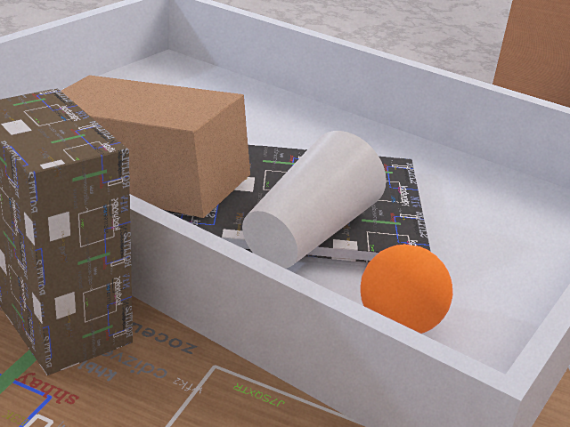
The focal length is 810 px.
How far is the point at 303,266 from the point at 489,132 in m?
0.28

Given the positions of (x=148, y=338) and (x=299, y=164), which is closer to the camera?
(x=148, y=338)

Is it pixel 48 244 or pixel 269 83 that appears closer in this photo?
pixel 48 244

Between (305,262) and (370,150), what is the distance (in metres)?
0.10

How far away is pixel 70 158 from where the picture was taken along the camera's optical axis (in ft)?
1.47

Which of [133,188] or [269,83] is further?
[269,83]

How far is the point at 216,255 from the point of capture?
515mm

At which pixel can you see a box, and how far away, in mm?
(172, 139), 612 mm

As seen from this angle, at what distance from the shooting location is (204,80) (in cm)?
92.7

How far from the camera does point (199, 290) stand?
539 mm

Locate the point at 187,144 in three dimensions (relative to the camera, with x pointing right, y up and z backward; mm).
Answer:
(-74, 52, -608)

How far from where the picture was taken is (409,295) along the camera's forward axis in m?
0.53

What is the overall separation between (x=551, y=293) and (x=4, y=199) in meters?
0.41

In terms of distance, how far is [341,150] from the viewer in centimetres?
62.8

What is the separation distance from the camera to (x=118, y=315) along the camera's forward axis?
1.712 ft

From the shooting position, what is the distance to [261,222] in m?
0.59

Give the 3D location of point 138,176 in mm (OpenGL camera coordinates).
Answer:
(-118, 30, -646)

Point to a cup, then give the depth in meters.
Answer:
(315,198), 0.594 meters

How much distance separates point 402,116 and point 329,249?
0.27 m
